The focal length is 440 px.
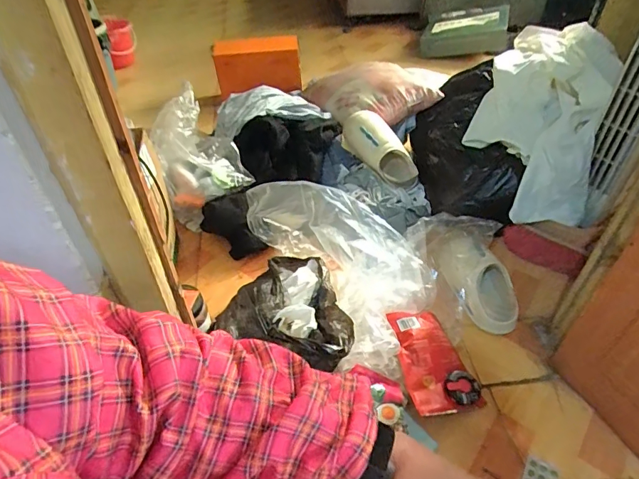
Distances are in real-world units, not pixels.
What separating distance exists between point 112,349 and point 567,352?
0.902 m

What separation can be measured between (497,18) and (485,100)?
0.886 m

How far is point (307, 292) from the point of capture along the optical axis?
96.8cm

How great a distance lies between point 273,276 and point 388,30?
142.5cm

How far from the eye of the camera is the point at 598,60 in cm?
110.3

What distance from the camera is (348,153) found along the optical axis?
4.027 feet

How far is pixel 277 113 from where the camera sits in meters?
1.275

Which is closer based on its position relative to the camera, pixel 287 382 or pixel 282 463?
pixel 282 463

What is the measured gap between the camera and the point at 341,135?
1.185m

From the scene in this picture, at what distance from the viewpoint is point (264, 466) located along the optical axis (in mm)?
274

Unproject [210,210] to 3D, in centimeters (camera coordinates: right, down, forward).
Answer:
(-29.5, -8.0, 119.0)

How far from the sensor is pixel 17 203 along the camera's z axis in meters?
0.473

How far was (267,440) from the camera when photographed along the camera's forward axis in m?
0.280

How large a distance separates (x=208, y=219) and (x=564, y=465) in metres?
0.978

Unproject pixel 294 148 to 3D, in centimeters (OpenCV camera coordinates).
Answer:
(-6.8, -24.3, 118.1)

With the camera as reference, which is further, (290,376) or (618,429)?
(618,429)

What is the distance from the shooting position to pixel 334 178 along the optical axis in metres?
1.253

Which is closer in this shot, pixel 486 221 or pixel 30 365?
pixel 30 365

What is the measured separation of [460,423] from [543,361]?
0.824 ft

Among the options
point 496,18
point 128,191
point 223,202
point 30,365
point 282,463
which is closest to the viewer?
point 30,365

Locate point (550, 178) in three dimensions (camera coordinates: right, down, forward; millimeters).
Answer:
(547, -144, 1042)

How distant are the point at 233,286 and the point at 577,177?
875mm

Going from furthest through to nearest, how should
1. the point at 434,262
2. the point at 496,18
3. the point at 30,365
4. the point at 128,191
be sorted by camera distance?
the point at 496,18 → the point at 434,262 → the point at 128,191 → the point at 30,365
